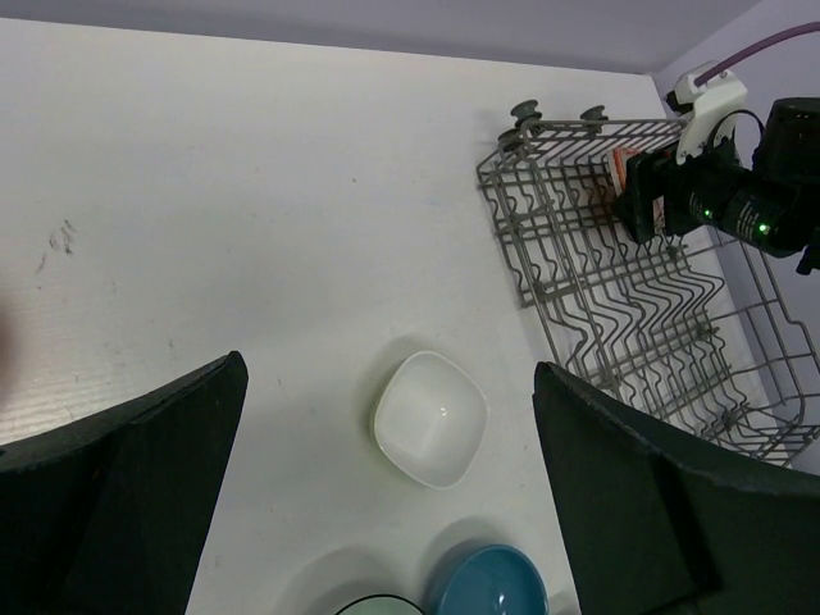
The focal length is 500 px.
- left or right for the white squarish bowl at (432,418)
- right
